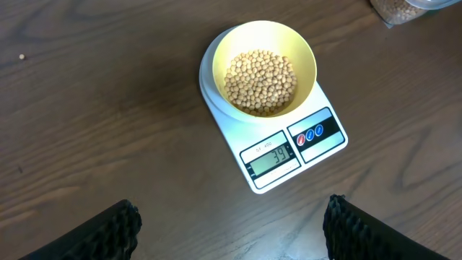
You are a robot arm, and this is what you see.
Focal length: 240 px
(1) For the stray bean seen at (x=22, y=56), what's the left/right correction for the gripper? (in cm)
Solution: left: 31.2
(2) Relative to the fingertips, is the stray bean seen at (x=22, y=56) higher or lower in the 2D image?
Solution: higher
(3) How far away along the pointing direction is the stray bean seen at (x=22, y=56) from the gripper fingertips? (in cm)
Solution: 28.5
